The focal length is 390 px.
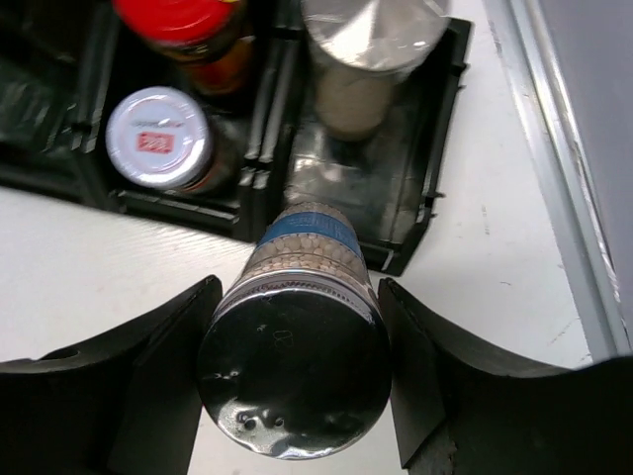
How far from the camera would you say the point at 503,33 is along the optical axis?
34.1cm

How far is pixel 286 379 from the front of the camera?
100mm

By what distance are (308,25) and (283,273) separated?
132 millimetres

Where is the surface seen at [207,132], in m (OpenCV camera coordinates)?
(-0.069, -0.070, 0.241)

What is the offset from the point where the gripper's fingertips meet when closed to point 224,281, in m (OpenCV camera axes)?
(-0.074, 0.017, 0.188)

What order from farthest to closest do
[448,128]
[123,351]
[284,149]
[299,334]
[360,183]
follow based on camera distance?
[360,183]
[284,149]
[448,128]
[299,334]
[123,351]

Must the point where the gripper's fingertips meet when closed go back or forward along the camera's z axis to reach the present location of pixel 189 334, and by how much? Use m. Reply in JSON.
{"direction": "back", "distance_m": 0.039}

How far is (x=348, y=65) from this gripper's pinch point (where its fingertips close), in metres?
0.11

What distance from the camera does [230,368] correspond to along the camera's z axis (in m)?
0.10

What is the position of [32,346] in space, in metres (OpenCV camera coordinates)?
(-0.254, 0.092, 0.341)

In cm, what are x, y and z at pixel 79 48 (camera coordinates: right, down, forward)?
(-17.3, -14.2, 27.9)

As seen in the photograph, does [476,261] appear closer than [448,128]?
No

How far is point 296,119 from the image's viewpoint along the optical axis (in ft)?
0.99

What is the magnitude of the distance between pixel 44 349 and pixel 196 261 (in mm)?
159

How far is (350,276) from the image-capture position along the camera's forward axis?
11.6 centimetres

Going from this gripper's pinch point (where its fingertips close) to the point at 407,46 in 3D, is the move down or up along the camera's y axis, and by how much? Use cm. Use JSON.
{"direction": "up", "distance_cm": 10.7}

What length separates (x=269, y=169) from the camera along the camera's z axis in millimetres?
259

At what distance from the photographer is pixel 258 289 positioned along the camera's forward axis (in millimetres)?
100

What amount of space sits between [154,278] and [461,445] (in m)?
0.32

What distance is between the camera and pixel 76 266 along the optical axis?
339 millimetres

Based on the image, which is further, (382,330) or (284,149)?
(284,149)

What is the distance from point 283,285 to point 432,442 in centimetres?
4.9

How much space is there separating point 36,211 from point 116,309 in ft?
0.37

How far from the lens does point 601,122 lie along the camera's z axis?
0.34 metres

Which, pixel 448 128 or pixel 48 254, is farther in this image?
pixel 48 254

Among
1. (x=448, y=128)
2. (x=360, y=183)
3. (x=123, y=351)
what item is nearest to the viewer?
(x=123, y=351)

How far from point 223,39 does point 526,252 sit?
0.948 feet
